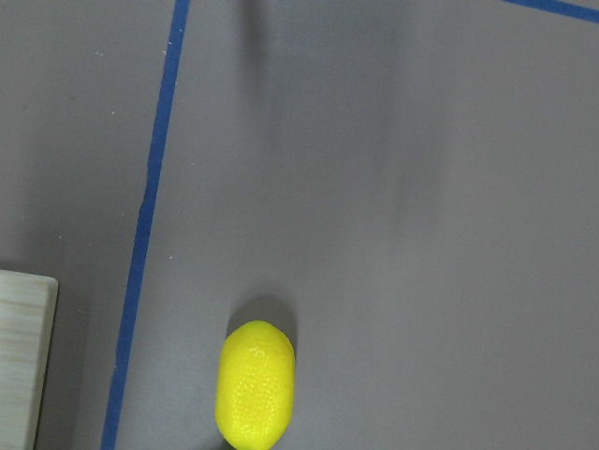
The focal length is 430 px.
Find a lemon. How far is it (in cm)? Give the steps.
Position in the image: (255, 386)
Edges: (217, 382), (293, 388)
Size in the image = √((293 − 217)² + (388 − 382)²) = 76 px
Actual size ≈ 5.0 cm
Depth = focal length × actual size ÷ size in the image = 430 × 5.0 ÷ 76 = 28.3 cm
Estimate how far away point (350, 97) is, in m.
0.316
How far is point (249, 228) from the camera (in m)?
0.312
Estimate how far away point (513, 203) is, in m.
0.328
